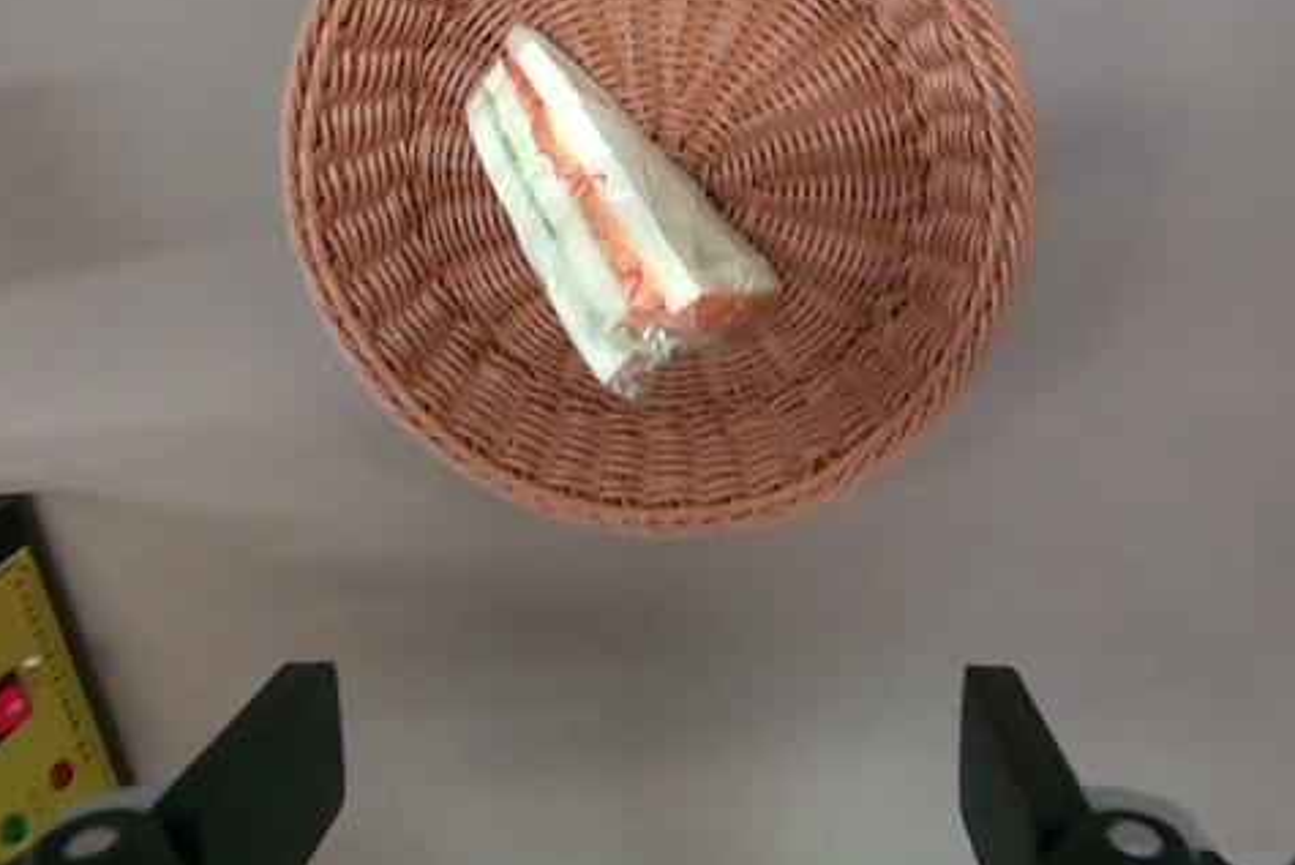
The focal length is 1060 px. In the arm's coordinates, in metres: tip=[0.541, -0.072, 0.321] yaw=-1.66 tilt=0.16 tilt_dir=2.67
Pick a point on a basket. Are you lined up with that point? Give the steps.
Basket: at (909, 31)
Spot straight below the gripper: (739, 284)
Gap right in the picture ~ 0.065 m
Gap up in the picture ~ 0.086 m
Picture right, in the arm's axes = (cos(yaw), sin(yaw)) = (cos(-1.66), sin(-1.66)) = (-0.089, -0.996)
Picture up, in the arm's axes = (-sin(yaw), cos(yaw)) = (0.996, -0.089)
Move = gap right * picture right + gap up * picture up = 0.065 * (-0.089, -0.996) + 0.086 * (0.996, -0.089) = (0.080, -0.072) m
Target = tip + move = (0.541, -0.072) + (0.080, -0.072) = (0.621, -0.144) m
Distance to move = sqrt(0.080**2 + (-0.072)**2) = 0.108 m
Lined up (within 0.02 m)? 0.108 >= 0.02, so no
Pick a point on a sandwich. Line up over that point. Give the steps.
Sandwich: at (612, 211)
Spot straight below the gripper: (739, 284)
Gap right in the picture ~ -0.043 m
Gap up in the picture ~ 0.029 m
Picture right, in the arm's axes = (cos(yaw), sin(yaw)) = (cos(-1.66), sin(-1.66)) = (-0.089, -0.996)
Picture up, in the arm's axes = (-sin(yaw), cos(yaw)) = (0.996, -0.089)
Move = gap right * picture right + gap up * picture up = -0.043 * (-0.089, -0.996) + 0.029 * (0.996, -0.089) = (0.033, 0.040) m
Target = tip + move = (0.541, -0.072) + (0.033, 0.040) = (0.574, -0.032) m
Distance to move = sqrt(0.033**2 + 0.040**2) = 0.052 m
Lined up before the move (within 0.02 m)? 0.052 >= 0.02, so no
